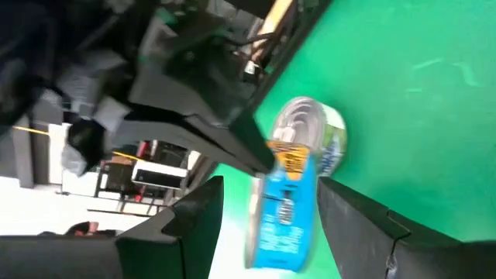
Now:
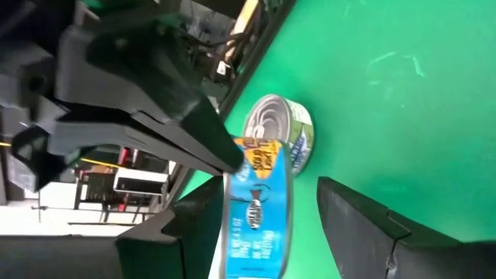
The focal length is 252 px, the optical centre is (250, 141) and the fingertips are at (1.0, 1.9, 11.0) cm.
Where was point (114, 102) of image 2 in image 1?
[174, 106]
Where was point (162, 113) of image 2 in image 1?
[213, 118]
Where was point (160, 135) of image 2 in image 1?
[206, 136]
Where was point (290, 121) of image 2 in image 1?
[321, 124]
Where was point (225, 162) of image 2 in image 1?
[262, 163]
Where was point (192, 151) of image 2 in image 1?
[235, 152]
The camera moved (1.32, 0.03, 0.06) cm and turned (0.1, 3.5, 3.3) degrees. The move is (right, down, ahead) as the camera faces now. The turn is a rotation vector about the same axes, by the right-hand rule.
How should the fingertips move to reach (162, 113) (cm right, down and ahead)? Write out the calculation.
In image 1: (213, 118)
Lens distortion: small
With the camera's turn undone = (213, 118) rotated by (-0.1, -3.5, -3.3) degrees = (196, 121)
Shift in x = 196 − 162 = 34 px
Pixels from centre = 196 − 250 = -54 px
Depth = (focal length × move right − pixels from centre × move ahead) / shift = (252 × 1.32 − (-54) × 0.06) / 34 = (332.64 − (-3.24)) / 34 = 335.88 / 34 = 9.9 cm
Right of the camera = (x − centre x) × depth / focal length = (162 − 250) × 9.9 / 252 = -3.5 cm
Down from the camera = (y − centre y) × depth / focal length = (113 − 141) × 9.9 / 252 = -1.1 cm
From the fingertips = (right, down, depth) − fingertips = (-3.5, -1.1, 9.9) − (1.0, 1.9, 11.0) = (-4.5, -3.0, -1.1) cm
Would closing now pinch that exact spot? no
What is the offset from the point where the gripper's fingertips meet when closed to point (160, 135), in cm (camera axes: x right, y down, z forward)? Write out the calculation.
In image 1: (206, 136)
Lens distortion: small
With the camera's turn undone = (206, 136) rotated by (-0.1, -3.5, -3.3) degrees = (190, 139)
Shift in x = 190 − 160 = 30 px
Pixels from centre = 190 − 250 = -60 px
Depth = (focal length × move right − pixels from centre × move ahead) / shift = (252 × 1.32 − (-60) × 0.06) / 30 = (332.64 − (-3.6)) / 30 = 336.24 / 30 = 11.2 cm
Right of the camera = (x − centre x) × depth / focal length = (160 − 250) × 11.2 / 252 = -4.0 cm
Down from the camera = (y − centre y) × depth / focal length = (135 − 141) × 11.2 / 252 = -0.3 cm
From the fingertips = (right, down, depth) − fingertips = (-4.0, -0.3, 11.2) − (1.0, 1.9, 11.0) = (-5.0, -2.2, 0.2) cm
Would closing now pinch that exact spot? no
